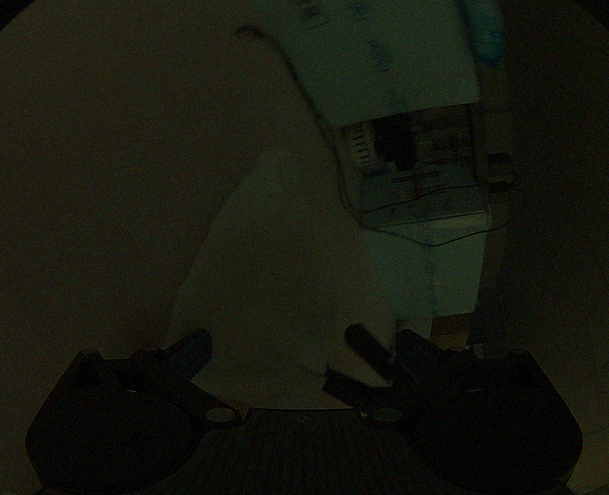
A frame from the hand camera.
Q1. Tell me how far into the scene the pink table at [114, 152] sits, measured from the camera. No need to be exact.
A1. Roughly 12 cm.

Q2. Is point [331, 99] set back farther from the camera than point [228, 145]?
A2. Yes.

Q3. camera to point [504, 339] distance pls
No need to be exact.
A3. Roughly 467 cm.

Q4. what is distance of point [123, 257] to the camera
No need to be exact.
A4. Roughly 13 cm.

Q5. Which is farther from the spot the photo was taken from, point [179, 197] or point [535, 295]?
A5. Point [535, 295].

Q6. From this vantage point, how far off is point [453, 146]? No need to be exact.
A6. Roughly 339 cm.

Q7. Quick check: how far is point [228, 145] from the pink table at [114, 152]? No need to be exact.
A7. Roughly 11 cm.

